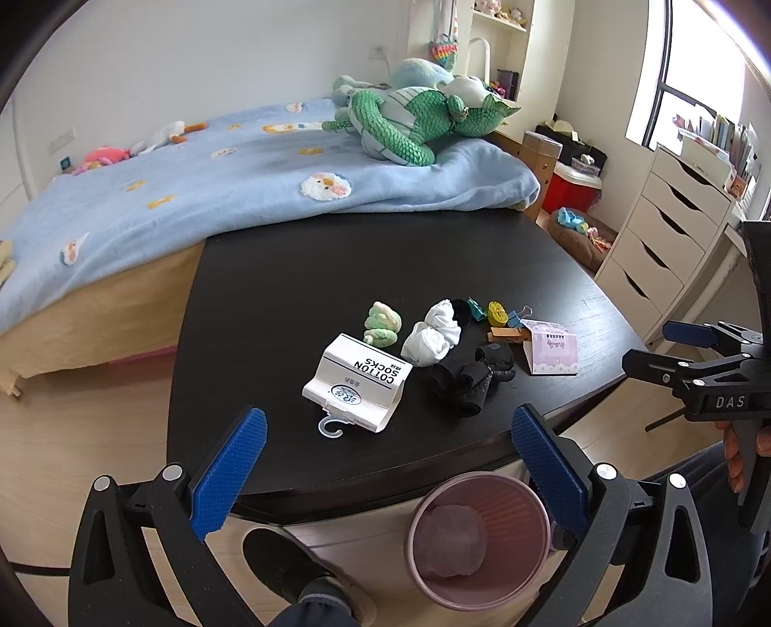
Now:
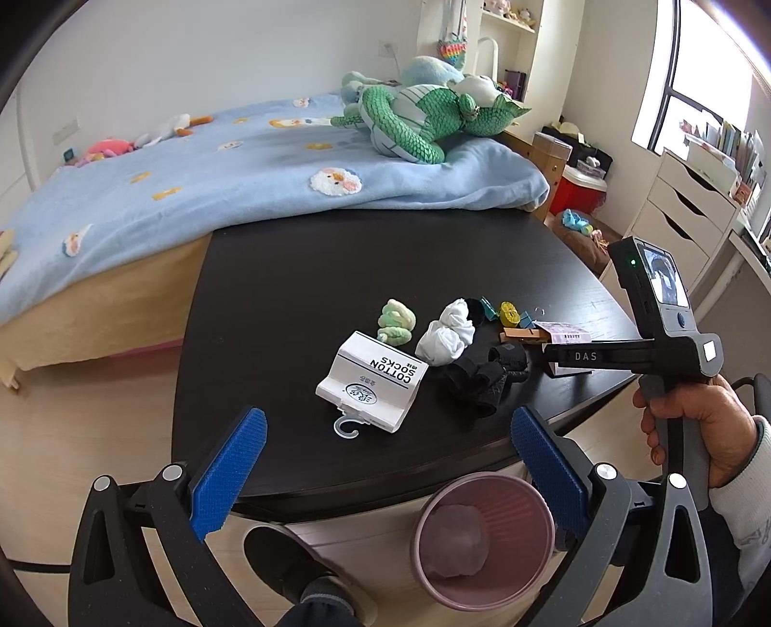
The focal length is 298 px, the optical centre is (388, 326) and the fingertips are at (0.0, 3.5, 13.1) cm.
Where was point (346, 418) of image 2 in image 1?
[330, 418]
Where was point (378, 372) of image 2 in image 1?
[361, 373]
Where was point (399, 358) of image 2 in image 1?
[383, 359]
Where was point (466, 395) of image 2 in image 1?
[450, 395]
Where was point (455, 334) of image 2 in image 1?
[440, 335]
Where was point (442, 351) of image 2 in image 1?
[426, 352]
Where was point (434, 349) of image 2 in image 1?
[419, 350]
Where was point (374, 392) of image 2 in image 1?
[358, 392]
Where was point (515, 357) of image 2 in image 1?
[500, 356]
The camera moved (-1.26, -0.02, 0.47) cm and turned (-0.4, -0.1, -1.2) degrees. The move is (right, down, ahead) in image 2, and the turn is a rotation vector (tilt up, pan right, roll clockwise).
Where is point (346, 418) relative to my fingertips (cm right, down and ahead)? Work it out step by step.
In image 1: (330, 418)
Lens distortion: too large to triangulate
Estimated depth ≈ 19.7 cm
Right of the camera ≈ -2.9 cm
Down from the camera ≈ 6.3 cm
Offset = (right, down, depth) − fingertips = (-2.9, 6.3, 19.7) − (0.0, 3.5, 13.1) = (-2.9, 2.8, 6.6) cm
If I closed now, would that point be between the fingertips? no
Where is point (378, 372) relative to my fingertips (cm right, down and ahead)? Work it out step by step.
In image 1: (361, 373)
Lens distortion: small
Without the rotation = (361, 373) rotated by (0.4, 0.1, 1.2) degrees = (361, 370)
Parallax in x = 361 − 378 = -17 px
Pixels from centre = 361 − 388 = -27 px
Depth = (focal length × move right − pixels from centre × move ahead) ÷ parallax = (298 × (-1.26) − (-27) × 0.47) ÷ (-17) = (-375.48 − (-12.69)) ÷ (-17) = -362.79 ÷ (-17) = 21.3 cm
Right of the camera = (x − centre x) × depth ÷ focal length = (378 − 388) × 21.3 ÷ 298 = -0.7 cm
Down from the camera = (y − centre y) × depth ÷ focal length = (372 − 326) × 21.3 ÷ 298 = 3.3 cm
Offset = (right, down, depth) − fingertips = (-0.7, 3.3, 21.3) − (0.0, 3.5, 13.1) = (-0.7, -0.2, 8.2) cm
If I closed now, would that point be between the fingertips? no
